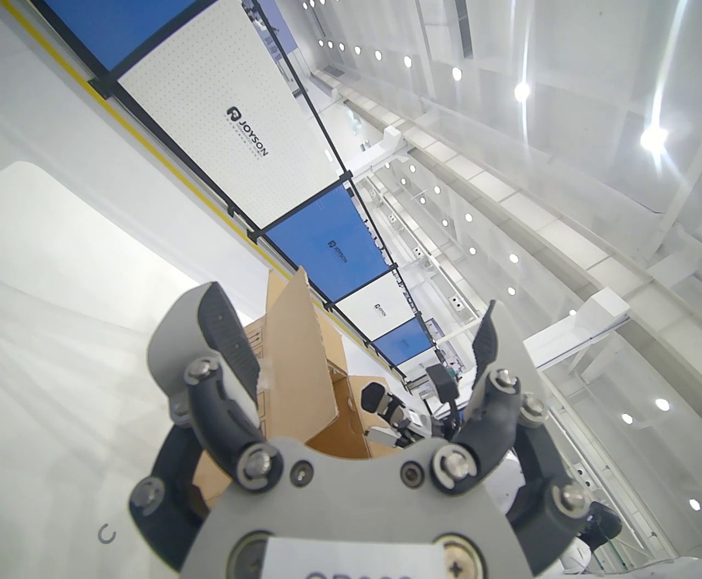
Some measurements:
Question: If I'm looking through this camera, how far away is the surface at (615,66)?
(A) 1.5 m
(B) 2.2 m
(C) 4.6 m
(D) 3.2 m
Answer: C

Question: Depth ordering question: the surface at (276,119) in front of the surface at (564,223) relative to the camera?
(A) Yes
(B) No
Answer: A

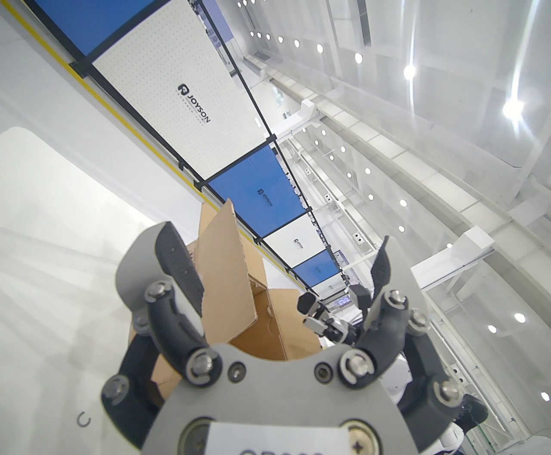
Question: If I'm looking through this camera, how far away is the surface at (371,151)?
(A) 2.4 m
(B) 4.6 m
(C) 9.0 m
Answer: C

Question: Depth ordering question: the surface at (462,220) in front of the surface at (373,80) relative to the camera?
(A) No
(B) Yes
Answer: B

